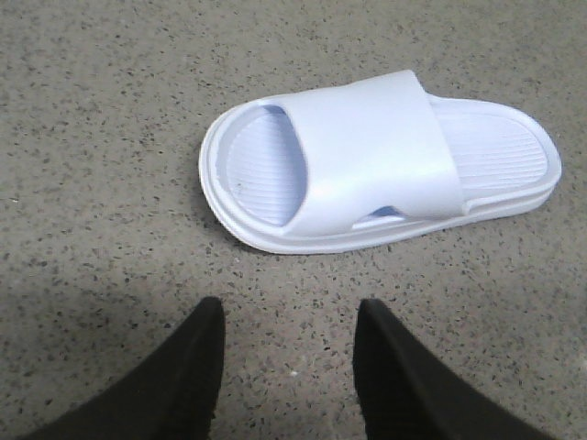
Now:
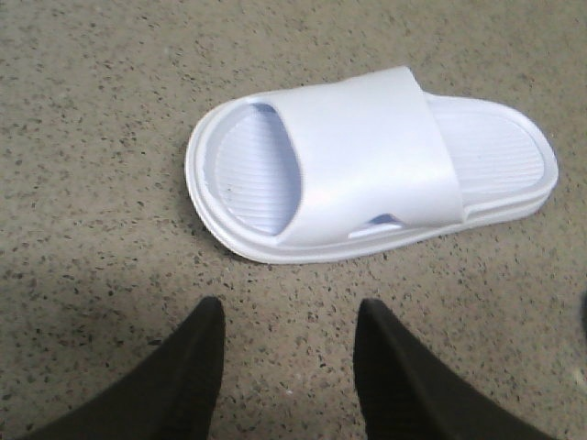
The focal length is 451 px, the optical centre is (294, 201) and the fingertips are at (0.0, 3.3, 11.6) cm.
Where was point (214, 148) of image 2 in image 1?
[226, 147]
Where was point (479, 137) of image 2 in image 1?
[482, 137]
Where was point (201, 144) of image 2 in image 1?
[214, 143]
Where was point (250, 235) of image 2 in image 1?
[259, 225]
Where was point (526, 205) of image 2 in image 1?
[529, 200]
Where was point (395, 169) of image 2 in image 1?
[397, 164]
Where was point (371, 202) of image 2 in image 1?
[373, 195]
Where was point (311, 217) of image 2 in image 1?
[316, 209]
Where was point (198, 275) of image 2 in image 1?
[209, 264]
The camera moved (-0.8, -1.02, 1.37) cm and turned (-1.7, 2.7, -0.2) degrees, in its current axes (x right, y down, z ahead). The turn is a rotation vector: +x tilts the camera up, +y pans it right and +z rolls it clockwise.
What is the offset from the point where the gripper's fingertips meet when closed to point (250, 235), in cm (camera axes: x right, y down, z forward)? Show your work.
Match in image 1: (259, 225)
Lens distortion: small
Corrected for the turn = (259, 225) rotated by (1.7, -2.7, 0.2) degrees = (238, 212)
Shift in y = 212 - 235 = -23 px
Pixels from centre = 212 - 201 = 11 px
Depth = (focal length * move down - pixels from centre * move ahead) / shift = (451 * (-1.02) - 11 * 1.37) / (-23) = (-460.02 - 15.07) / (-23) = -475.09 / (-23) = 20.7 cm
Right of the camera = (x - centre x) * depth / focal length = (250 - 294) * 20.7 / 451 = -2.0 cm
Down from the camera = (y - centre y) * depth / focal length = (235 - 201) * 20.7 / 451 = 1.6 cm
Offset = (right, down, depth) - fingertips = (-2.0, 1.6, 20.7) - (0.0, 3.3, 11.6) = (-2.0, -1.7, 9.1) cm
Between the fingers? no
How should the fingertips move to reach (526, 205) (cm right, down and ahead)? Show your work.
Match in image 1: (529, 200)
Lens distortion: small
Corrected for the turn = (529, 200) rotated by (1.7, -2.7, 0.2) degrees = (503, 188)
Shift in x = 503 - 526 = -23 px
Pixels from centre = 503 - 294 = 209 px
Depth = (focal length * move right - pixels from centre * move ahead) / shift = (451 * (-0.8) - 209 * 1.37) / (-23) = (-360.8 - 286.33) / (-23) = -647.13 / (-23) = 28.1 cm
Right of the camera ≈ 14.3 cm
Down from the camera ≈ 0.2 cm
Offset = (right, down, depth) - fingertips = (14.3, 0.2, 28.1) - (0.0, 3.3, 11.6) = (14.3, -3.1, 16.5) cm
Between the fingers? no
